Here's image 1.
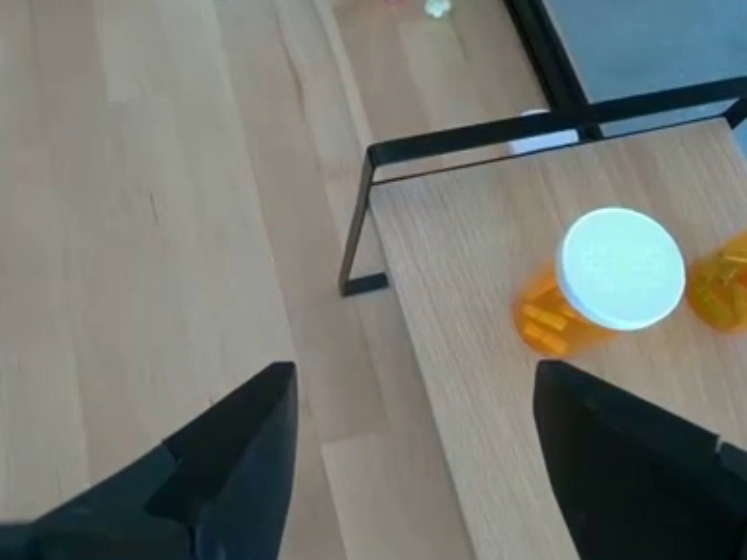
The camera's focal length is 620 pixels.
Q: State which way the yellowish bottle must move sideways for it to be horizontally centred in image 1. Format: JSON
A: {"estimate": "left"}
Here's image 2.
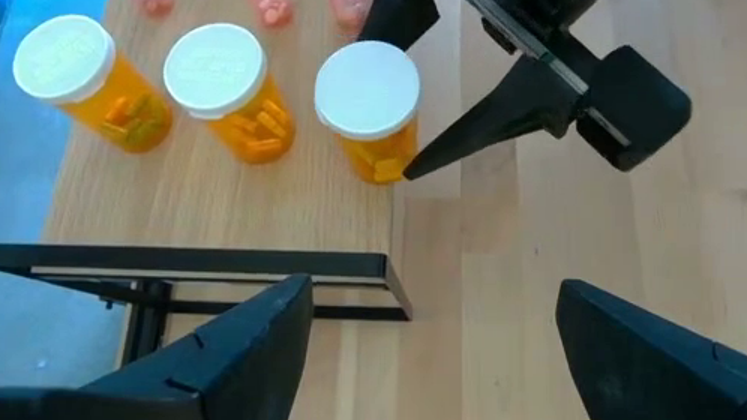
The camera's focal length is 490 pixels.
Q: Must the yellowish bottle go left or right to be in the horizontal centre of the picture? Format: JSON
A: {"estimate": "right"}
